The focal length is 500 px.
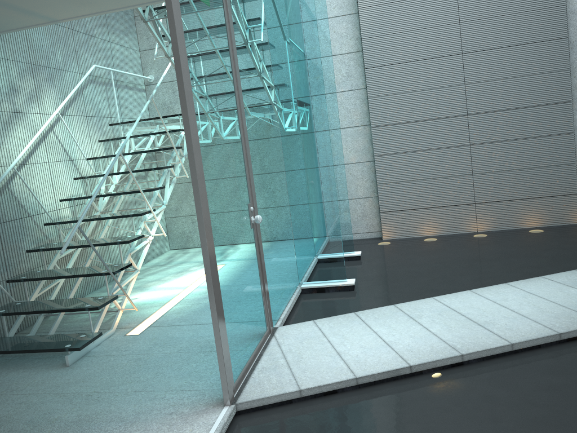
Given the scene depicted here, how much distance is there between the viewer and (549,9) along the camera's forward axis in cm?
490

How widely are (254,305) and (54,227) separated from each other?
89.4 inches

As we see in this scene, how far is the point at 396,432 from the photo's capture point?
1.96 metres

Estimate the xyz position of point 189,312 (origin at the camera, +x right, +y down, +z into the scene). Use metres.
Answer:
(-0.72, 0.82, 3.61)

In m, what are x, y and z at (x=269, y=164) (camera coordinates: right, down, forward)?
(-0.13, -0.23, 3.40)

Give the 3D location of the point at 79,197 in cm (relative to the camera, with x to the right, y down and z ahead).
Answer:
(-169, -1, 405)

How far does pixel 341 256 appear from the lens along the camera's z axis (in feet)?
12.7

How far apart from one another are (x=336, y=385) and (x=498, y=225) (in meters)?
3.61

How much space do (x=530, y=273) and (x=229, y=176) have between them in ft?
8.19

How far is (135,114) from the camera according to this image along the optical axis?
570 centimetres

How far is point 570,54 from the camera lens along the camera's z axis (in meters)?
5.08

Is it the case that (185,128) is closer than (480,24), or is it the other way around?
(185,128)

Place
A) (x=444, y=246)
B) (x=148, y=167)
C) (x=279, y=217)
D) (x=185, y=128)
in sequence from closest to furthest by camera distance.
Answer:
(x=185, y=128)
(x=279, y=217)
(x=444, y=246)
(x=148, y=167)

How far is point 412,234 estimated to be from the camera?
5.43 metres

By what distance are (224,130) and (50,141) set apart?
237 centimetres

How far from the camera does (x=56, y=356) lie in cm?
307

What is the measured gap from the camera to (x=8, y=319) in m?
3.57

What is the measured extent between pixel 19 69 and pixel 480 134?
4.30 m

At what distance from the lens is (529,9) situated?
16.2 feet

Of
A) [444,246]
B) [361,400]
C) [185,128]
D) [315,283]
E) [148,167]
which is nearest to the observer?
[185,128]

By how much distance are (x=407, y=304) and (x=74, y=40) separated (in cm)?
382

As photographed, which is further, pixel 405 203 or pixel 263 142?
pixel 405 203

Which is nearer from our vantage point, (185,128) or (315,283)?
(185,128)
